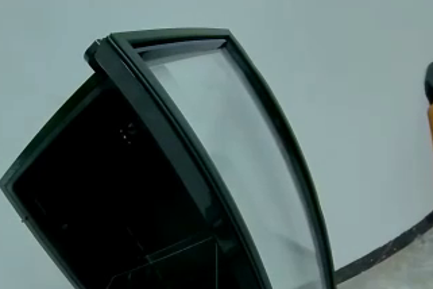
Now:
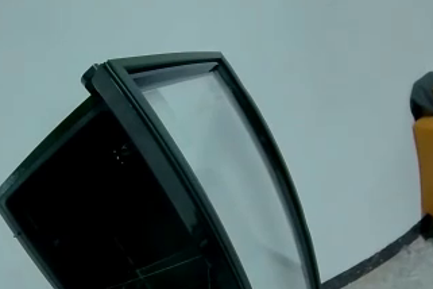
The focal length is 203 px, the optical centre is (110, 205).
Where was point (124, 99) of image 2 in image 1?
[130, 74]
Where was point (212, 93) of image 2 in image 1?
[221, 71]
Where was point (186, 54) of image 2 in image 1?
[193, 30]
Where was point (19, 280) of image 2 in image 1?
[30, 267]
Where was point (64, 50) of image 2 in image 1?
[68, 35]
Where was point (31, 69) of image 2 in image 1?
[36, 56]
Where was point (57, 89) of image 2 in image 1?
[62, 75]
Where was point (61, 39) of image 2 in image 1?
[65, 24]
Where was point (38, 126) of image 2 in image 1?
[44, 112]
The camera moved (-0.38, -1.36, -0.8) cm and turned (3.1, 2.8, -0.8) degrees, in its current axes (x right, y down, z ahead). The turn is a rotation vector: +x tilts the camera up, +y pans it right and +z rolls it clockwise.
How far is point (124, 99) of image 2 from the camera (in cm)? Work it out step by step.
In image 1: (130, 74)
Lens distortion: too large to triangulate
Estimated depth ≈ 21.6 cm
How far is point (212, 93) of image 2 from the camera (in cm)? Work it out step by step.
In image 1: (221, 71)
Lens distortion: too large to triangulate
Estimated depth ≈ 37.4 cm
